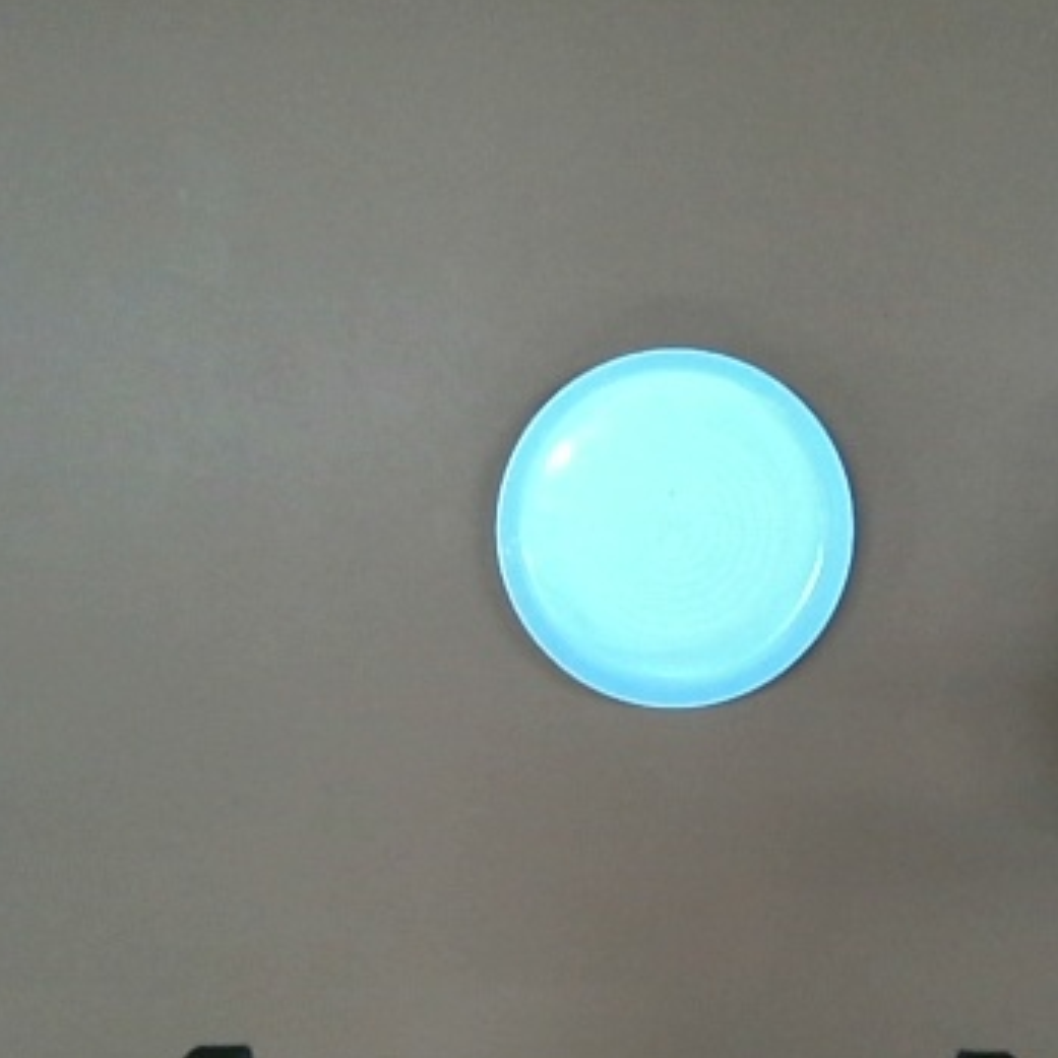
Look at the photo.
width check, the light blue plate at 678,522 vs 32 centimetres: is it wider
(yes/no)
No

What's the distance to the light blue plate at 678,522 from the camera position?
62 centimetres

